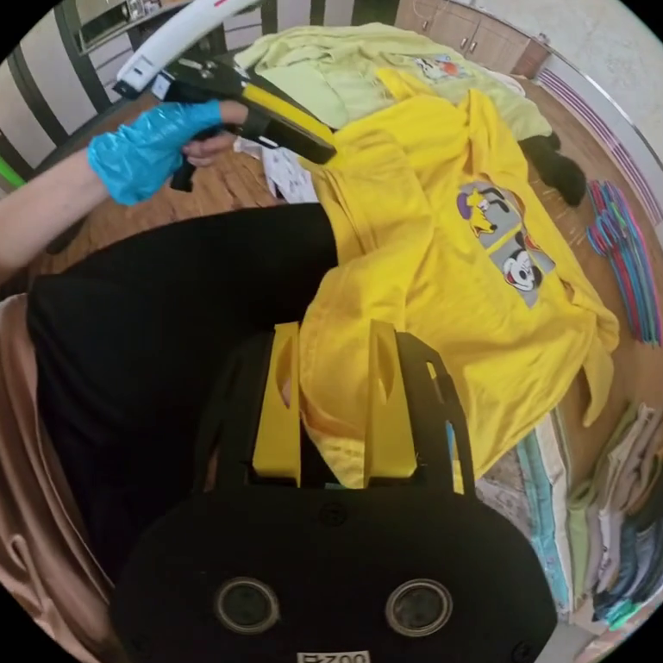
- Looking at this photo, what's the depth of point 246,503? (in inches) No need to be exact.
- 2 inches.
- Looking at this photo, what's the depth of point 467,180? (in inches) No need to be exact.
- 10 inches.
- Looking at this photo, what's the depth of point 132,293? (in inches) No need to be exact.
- 6 inches.
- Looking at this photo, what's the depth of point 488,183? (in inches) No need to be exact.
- 10 inches.
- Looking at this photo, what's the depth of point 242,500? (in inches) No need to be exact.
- 2 inches.
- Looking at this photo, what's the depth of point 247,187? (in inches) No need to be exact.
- 38 inches.
